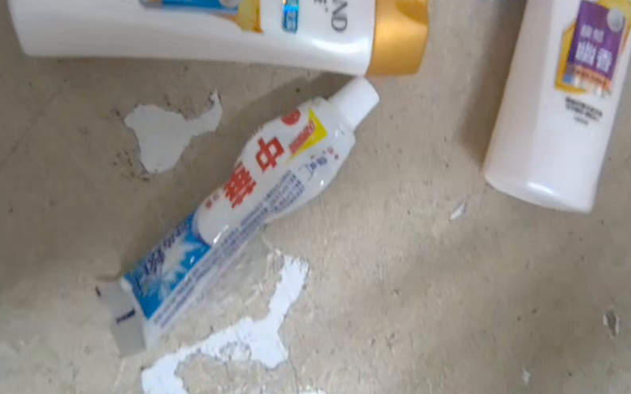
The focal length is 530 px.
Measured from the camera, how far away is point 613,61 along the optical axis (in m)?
0.164

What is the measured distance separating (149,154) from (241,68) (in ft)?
0.126

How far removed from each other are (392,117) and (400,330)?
6.8cm

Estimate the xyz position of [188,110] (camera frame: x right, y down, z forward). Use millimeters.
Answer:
(-40, -27, 171)

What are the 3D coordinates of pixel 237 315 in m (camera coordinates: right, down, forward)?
(-0.025, 0.034, 0.176)

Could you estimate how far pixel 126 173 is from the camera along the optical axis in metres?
0.169

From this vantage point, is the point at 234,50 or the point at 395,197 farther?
the point at 395,197

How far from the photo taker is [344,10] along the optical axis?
6.05 inches

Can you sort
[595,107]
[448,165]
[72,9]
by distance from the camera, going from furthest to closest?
[448,165], [595,107], [72,9]

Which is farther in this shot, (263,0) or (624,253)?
(624,253)

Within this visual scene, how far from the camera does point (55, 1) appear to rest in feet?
0.459

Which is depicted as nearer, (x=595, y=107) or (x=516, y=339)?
(x=595, y=107)

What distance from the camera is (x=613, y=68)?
16.4cm

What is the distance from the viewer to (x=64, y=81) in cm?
16.6

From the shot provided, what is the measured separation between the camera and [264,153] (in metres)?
0.163

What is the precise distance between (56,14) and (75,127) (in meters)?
0.036

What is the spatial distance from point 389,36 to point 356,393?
109 mm

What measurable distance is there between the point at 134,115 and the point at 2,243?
0.052 metres

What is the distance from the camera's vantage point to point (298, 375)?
7.10 inches

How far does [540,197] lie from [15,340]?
0.164 m

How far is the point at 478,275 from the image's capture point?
188mm

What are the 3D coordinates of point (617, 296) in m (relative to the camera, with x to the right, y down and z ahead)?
(0.111, 0.033, 0.197)

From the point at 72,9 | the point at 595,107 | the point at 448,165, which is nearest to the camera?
the point at 72,9
